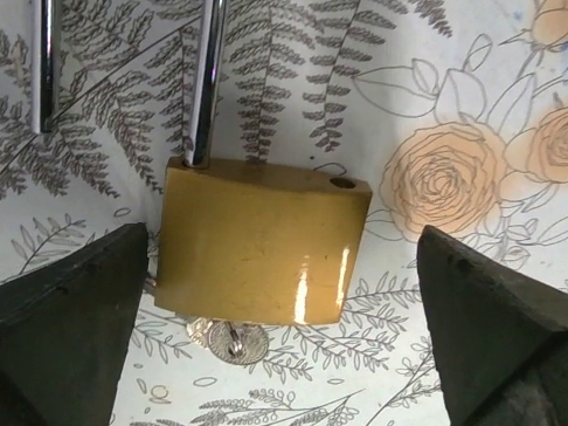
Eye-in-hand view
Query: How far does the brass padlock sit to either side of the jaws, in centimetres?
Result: left 0.4 centimetres
